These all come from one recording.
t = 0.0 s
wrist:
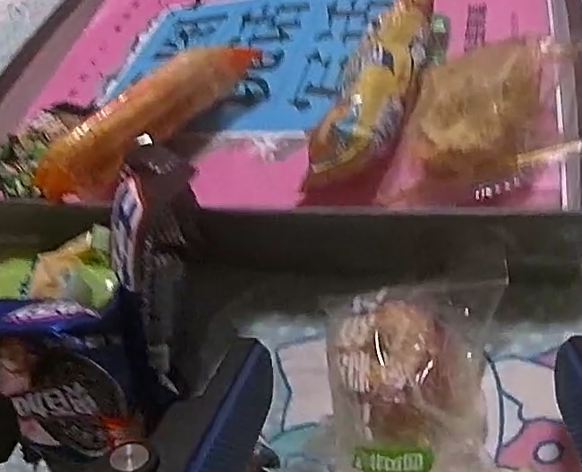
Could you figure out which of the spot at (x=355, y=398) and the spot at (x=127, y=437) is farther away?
The spot at (x=127, y=437).
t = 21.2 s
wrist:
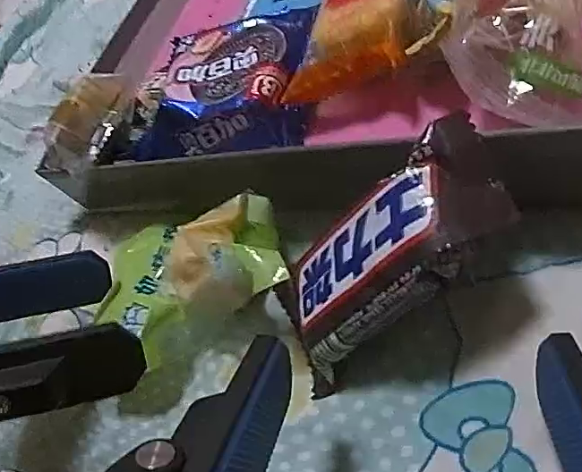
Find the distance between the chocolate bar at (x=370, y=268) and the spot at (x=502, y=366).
4.2 cm.
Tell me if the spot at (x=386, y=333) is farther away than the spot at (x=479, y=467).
Yes.
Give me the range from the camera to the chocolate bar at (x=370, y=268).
12.8 cm.
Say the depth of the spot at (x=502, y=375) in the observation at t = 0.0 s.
14.4 cm.
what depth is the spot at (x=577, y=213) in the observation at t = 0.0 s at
12.6 cm.
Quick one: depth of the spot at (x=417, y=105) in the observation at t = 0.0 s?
17.2 cm.
